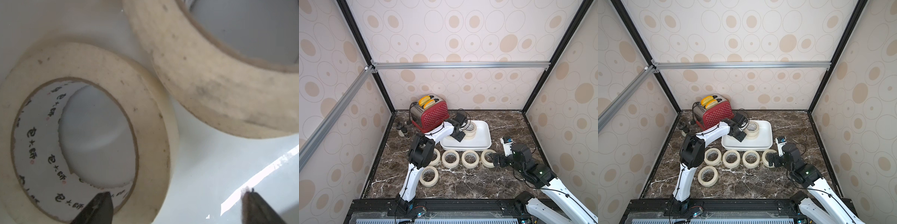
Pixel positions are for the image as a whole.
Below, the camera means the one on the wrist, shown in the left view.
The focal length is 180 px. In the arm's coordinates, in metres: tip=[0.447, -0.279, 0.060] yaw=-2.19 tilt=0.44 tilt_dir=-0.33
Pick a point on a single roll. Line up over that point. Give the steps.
Single roll: pixel (9, 132)
Where the gripper would land: (184, 166)
Error right in the picture ≈ -0.101 m
Error up in the picture ≈ 0.030 m
Picture right, in the arm's axes = (cos(yaw), sin(yaw)) = (cos(-2.19), sin(-2.19)) = (-0.580, -0.814)
Picture up, in the arm's axes = (-sin(yaw), cos(yaw)) = (0.814, -0.580)
Move = error right × picture right + error up × picture up = -0.101 × (-0.580, -0.814) + 0.030 × (0.814, -0.580) = (0.083, 0.065) m
New position = tip + move = (0.447, -0.279) + (0.083, 0.065) = (0.530, -0.214) m
Distance to move = √(0.083² + 0.065²) = 0.105 m
Lined up already (within 0.02 m)? 0.105 ≥ 0.02, so no
